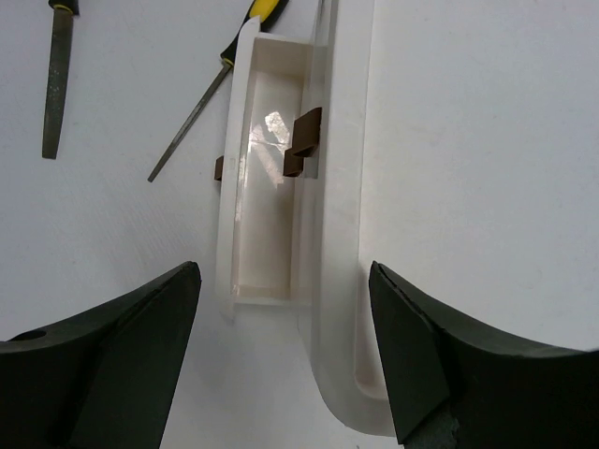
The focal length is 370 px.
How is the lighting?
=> The lighting is rather dim, with a bright reflection inside the smaller white bin.
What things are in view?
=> White plastic bins with brown tabs, two file-like hand tools, black gripper fingers
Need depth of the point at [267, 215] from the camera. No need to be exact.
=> roughly 399 mm
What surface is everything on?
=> Everything is on a plain, pale grey or white surface.
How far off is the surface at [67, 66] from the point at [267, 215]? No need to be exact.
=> roughly 260 mm
